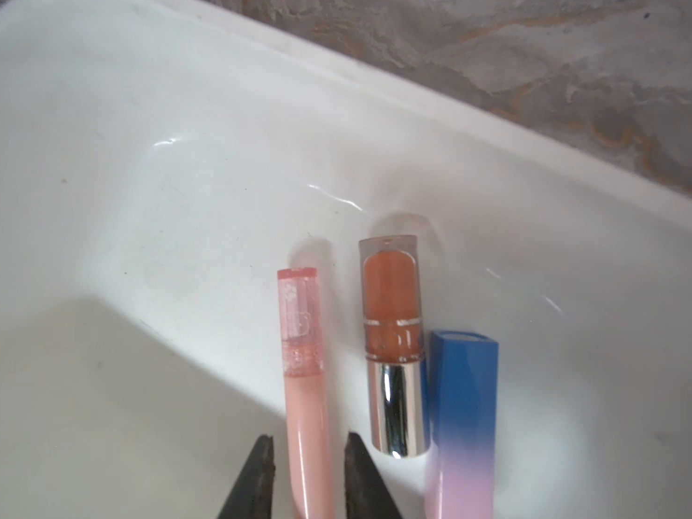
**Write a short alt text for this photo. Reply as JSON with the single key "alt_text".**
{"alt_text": "A pink tube, a tube with a silver end, and a blue-to-pink item lie in a white tray, with dark gripper tips at the bottom edge."}

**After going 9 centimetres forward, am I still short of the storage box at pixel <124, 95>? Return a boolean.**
false

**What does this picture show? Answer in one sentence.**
A gripper's dark fingertips reach toward three slim cosmetic-looking items lying side by side in a white container on a marbled surface.

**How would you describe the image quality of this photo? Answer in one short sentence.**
The photo is slightly soft and hazy, but the objects are still easy to make out.

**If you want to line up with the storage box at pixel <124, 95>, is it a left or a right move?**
Should be left.

